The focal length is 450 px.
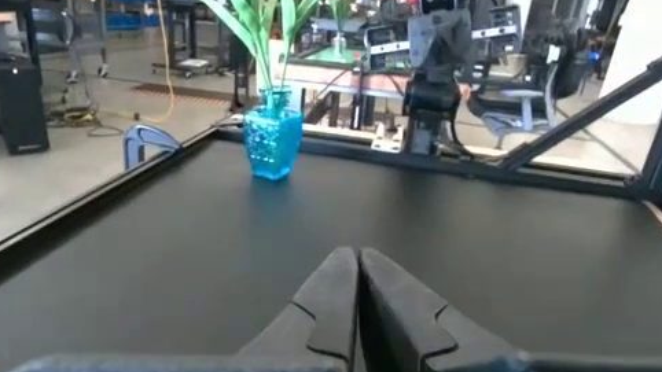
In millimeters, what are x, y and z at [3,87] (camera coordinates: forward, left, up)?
(2939, 2225, 672)

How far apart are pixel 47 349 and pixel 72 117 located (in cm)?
404.7

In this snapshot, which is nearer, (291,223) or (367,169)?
(291,223)

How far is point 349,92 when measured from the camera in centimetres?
185.8

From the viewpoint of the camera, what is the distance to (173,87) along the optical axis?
516.6 cm

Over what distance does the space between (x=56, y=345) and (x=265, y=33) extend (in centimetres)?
41.5

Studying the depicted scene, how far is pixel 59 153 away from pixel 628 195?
3446mm

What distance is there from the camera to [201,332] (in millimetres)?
338

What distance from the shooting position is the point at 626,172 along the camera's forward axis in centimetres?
74.8

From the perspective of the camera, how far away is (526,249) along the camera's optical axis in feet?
1.681

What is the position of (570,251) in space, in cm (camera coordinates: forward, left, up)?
(51.5, -27.5, -7.6)

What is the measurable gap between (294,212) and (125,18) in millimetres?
5947

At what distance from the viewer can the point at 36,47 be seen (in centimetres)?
413.0

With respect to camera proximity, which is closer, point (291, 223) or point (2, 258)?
point (2, 258)

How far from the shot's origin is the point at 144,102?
4.577 m

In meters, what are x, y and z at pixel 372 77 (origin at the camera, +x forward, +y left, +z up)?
(1.803, -0.167, 0.436)

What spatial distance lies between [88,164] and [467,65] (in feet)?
10.061

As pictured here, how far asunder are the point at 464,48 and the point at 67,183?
9.209 feet

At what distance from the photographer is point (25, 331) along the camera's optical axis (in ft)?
1.050

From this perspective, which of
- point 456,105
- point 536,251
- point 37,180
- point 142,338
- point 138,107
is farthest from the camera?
point 138,107

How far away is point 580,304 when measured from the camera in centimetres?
41.9

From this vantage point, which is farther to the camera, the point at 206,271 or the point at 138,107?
the point at 138,107

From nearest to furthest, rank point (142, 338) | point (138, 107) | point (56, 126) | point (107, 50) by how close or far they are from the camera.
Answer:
point (142, 338), point (56, 126), point (138, 107), point (107, 50)
